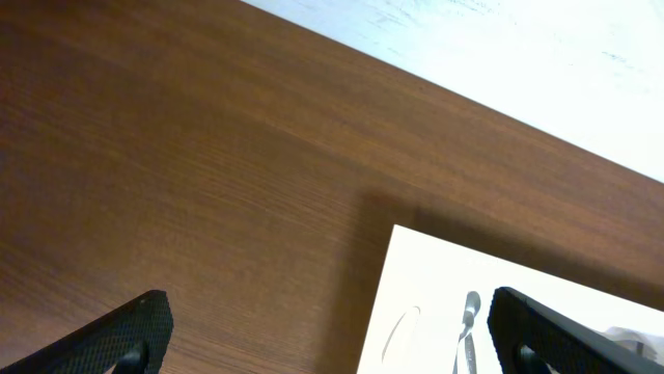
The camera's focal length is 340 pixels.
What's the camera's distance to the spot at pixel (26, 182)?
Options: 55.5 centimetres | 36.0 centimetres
36.0 centimetres
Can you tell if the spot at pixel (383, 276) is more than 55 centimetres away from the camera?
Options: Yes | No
No
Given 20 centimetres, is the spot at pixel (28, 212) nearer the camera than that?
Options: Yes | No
No
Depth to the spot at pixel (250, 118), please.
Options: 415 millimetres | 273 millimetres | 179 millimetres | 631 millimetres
415 millimetres
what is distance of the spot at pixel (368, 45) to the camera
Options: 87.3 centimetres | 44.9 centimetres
44.9 centimetres
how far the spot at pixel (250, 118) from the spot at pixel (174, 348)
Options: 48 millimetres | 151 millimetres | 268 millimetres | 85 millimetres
268 millimetres
